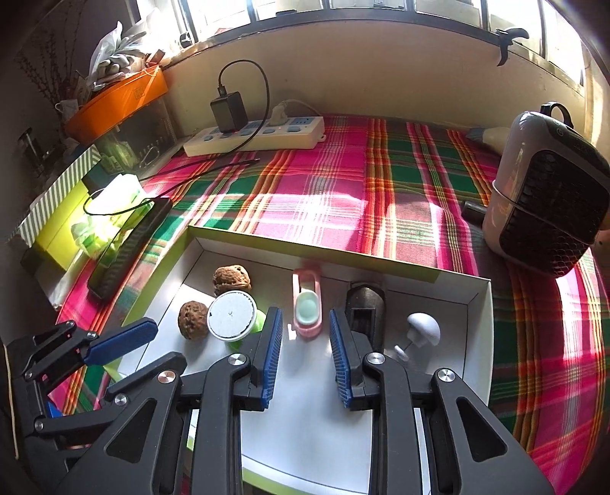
**Question:** Give me the depth of the spot at <159, 355>.
[A] 7.2 cm
[B] 15.4 cm
[C] 1.6 cm
[D] 3.3 cm
**Answer:** [B]

**Question:** How much is the distance from the spot at <415, 122> to the spot at <345, 234>?
[A] 21.4 cm
[B] 31.2 cm
**Answer:** [B]

**Question:** how far is the spot at <393, 417> from the spot at <244, 194> in real life
[A] 26.2 cm
[B] 49.1 cm
**Answer:** [A]

**Question:** Which is closer: the spot at <415, 122>, the spot at <182, 355>?
[A] the spot at <182, 355>
[B] the spot at <415, 122>
**Answer:** [A]

